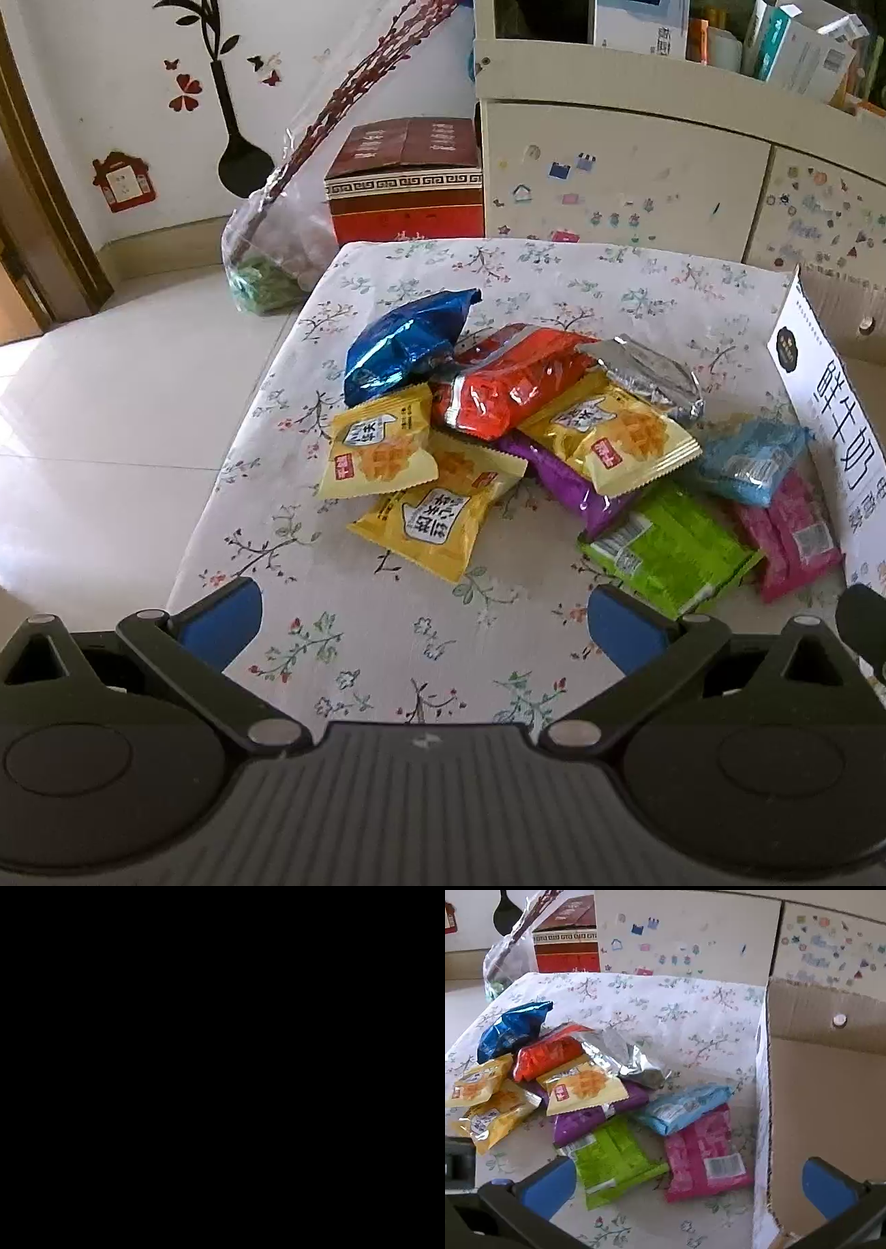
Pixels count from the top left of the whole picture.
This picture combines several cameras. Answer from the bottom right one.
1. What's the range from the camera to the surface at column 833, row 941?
43.3 cm.
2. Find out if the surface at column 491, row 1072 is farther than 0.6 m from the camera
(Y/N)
N.
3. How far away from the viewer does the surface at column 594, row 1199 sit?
24.5 cm.
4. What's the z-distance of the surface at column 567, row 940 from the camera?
69.8 cm.
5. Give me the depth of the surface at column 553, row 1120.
32.3 cm.
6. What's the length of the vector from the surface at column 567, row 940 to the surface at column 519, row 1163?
55.4 cm.
